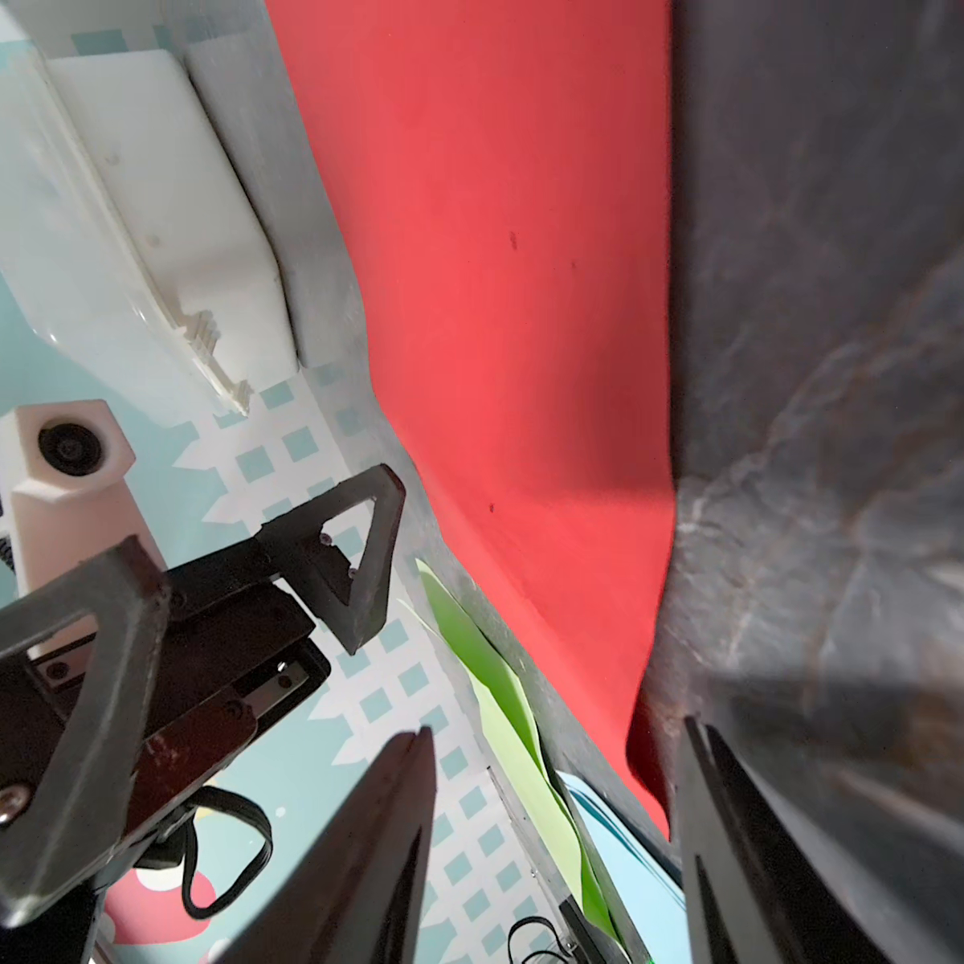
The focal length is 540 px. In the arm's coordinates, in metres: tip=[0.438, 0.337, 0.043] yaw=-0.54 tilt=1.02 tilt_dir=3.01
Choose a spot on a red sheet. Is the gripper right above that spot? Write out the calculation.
Red sheet: pixel (487, 115)
Spot straight below the gripper: (674, 678)
Offset right in the picture: about -0.053 m
Offset up in the picture: about 0.080 m
Picture right, in the arm's axes = (cos(yaw), sin(yaw)) = (cos(-0.54), sin(-0.54)) = (0.858, -0.514)
Picture up, in the arm's axes = (-sin(yaw), cos(yaw)) = (0.514, 0.858)
Move = offset right * picture right + offset up * picture up = -0.053 * (0.858, -0.514) + 0.080 * (0.514, 0.858) = (-0.004, 0.096) m
New position = tip + move = (0.438, 0.337) + (-0.004, 0.096) = (0.434, 0.433) m
Distance to move = sqrt((-0.004)^2 + 0.096^2) = 0.096 m
Lined up (within 0.02 m)? 0.096 >= 0.02, so no
